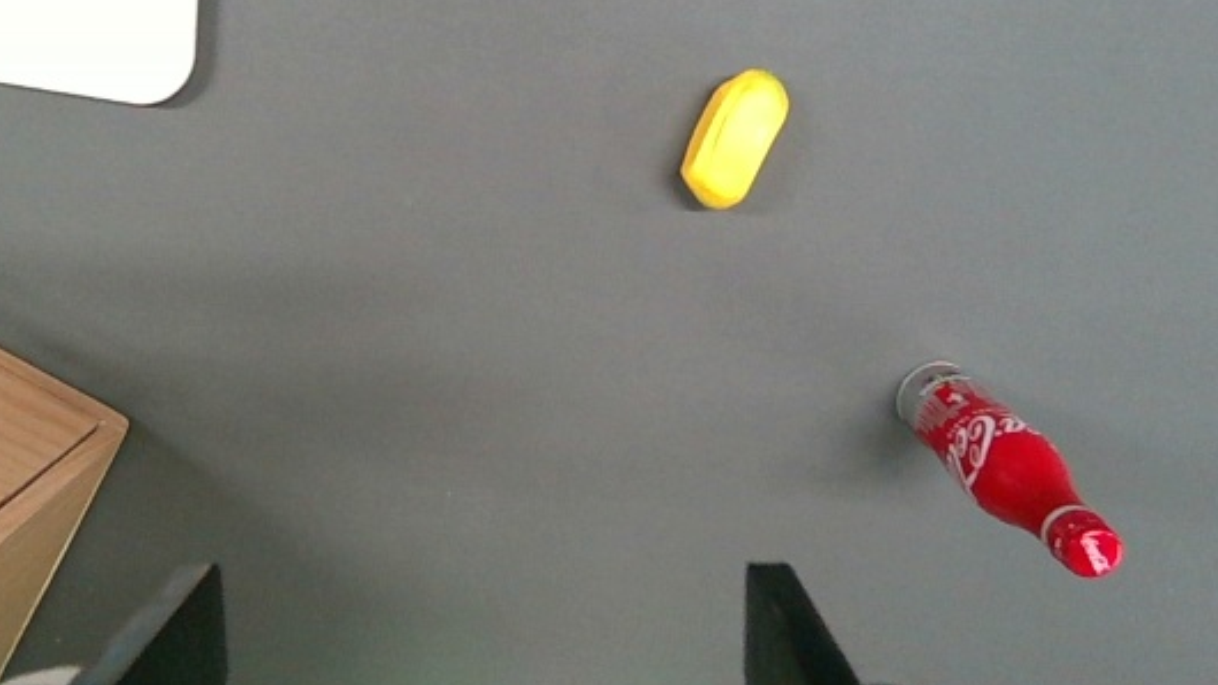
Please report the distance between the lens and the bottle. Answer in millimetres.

463

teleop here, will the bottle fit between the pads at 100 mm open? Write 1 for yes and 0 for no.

1

